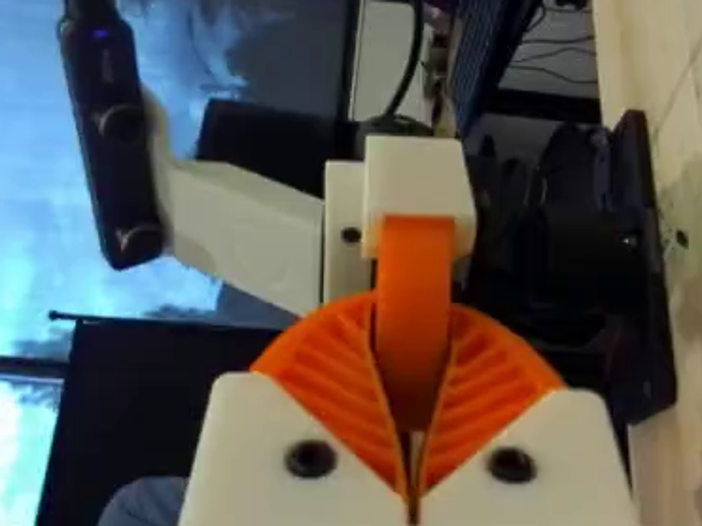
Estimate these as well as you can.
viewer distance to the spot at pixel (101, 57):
0.3 m
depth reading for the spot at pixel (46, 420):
2.4 m
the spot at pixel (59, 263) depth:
2.5 m
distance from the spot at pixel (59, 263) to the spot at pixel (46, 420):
0.5 m
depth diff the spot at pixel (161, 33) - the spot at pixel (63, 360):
0.4 m
